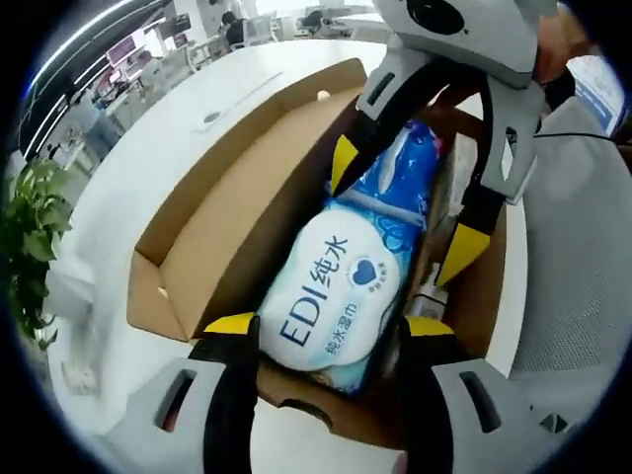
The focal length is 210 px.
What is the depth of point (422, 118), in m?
0.20
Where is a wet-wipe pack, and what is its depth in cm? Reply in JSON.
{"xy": [326, 310], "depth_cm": 11.9}
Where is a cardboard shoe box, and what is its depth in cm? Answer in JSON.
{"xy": [213, 247], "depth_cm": 13.4}
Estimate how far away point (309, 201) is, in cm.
16.6
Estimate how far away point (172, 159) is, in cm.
30.8
